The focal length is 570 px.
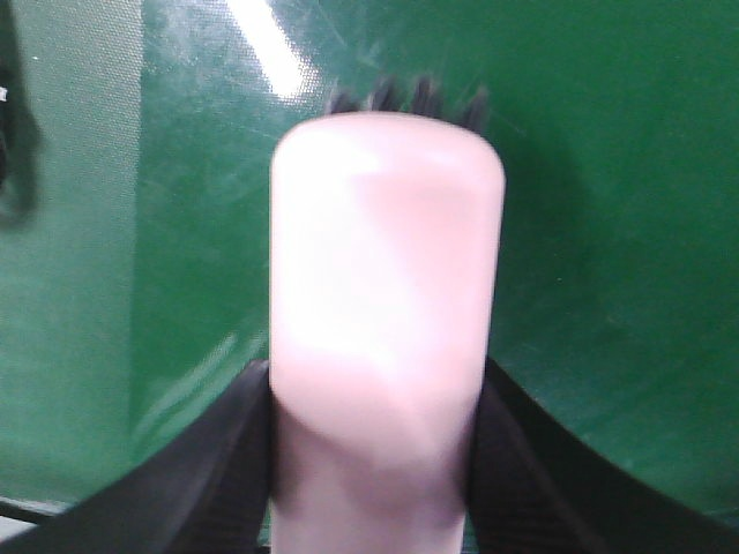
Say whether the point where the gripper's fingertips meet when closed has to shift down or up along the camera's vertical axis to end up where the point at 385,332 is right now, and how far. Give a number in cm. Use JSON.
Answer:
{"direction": "up", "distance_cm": 1.8}

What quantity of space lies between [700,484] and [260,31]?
0.243m

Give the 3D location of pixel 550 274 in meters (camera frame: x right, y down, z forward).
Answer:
(0.067, 0.005, 0.211)

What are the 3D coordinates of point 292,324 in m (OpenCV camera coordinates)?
(-0.014, 0.012, 0.103)

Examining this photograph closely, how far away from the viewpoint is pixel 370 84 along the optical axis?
0.196 metres

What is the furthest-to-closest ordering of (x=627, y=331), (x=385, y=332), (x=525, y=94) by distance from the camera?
1. (x=627, y=331)
2. (x=525, y=94)
3. (x=385, y=332)

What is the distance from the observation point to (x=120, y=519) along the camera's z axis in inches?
2.94

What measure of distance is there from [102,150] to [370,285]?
160mm

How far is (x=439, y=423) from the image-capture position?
102 millimetres

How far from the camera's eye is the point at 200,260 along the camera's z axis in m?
0.225

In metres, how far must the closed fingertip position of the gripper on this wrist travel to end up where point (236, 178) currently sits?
0.120

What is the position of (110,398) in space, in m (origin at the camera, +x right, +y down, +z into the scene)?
(-0.112, 0.060, 0.250)

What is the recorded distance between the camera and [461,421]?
10.5 cm

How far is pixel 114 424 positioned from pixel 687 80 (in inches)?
10.24

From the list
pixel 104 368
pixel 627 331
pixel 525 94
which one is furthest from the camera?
pixel 104 368

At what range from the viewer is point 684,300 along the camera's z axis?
0.209 meters

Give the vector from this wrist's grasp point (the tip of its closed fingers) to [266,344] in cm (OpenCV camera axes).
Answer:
(-4.2, 0.4, 11.4)

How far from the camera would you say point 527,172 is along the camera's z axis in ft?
0.655

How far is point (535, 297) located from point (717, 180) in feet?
0.234

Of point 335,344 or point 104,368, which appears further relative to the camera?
point 104,368

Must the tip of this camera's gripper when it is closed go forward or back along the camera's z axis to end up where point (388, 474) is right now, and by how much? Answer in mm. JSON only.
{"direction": "back", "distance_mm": 31}

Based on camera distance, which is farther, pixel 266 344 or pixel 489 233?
pixel 266 344

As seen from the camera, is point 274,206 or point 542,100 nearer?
point 274,206

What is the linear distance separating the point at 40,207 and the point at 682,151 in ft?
0.768

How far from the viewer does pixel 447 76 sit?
19.2 centimetres

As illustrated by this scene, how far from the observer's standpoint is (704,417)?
22.4 cm

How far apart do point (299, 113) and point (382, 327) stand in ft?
0.410
